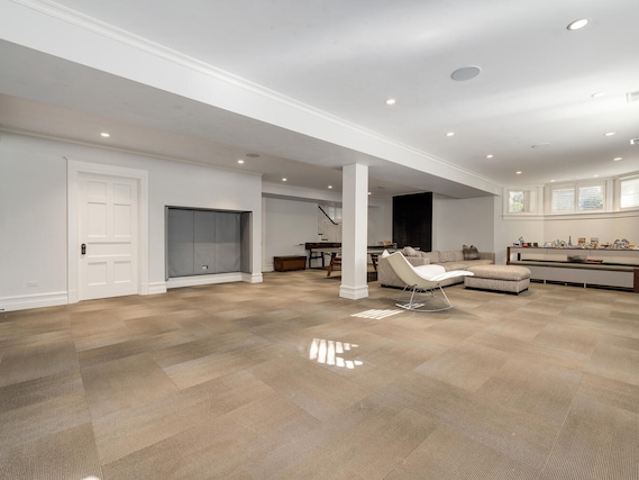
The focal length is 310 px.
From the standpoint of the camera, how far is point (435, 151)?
5.90 meters

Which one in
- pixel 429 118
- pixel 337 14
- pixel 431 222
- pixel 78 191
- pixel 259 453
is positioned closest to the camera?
pixel 259 453

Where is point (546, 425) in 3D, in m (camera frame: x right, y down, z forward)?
(1.34, 1.09, 1.74)

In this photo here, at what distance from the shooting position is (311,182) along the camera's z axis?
8.93 meters

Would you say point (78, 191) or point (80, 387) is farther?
point (78, 191)

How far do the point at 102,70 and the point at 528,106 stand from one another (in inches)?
182

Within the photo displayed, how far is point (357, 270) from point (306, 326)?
6.25 ft

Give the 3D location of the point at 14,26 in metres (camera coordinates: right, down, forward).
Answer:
(-2.12, -1.49, 2.26)

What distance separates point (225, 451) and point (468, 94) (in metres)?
4.09

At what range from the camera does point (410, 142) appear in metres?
5.40

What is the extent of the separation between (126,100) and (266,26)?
63.7 inches

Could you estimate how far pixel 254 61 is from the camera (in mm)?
3017

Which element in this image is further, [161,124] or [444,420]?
[161,124]

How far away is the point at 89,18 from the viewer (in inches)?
97.6

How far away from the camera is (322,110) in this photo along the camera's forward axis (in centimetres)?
411

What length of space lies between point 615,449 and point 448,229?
371 inches

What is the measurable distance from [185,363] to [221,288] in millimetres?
4196

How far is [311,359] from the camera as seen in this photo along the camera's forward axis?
277 centimetres

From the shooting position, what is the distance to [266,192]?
9.11 metres

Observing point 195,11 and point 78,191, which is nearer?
point 195,11

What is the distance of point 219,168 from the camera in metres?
7.14

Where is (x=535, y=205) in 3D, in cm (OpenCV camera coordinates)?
(646, -104, 888)

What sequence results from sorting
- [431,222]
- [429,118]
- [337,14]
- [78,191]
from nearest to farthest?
[337,14], [429,118], [78,191], [431,222]
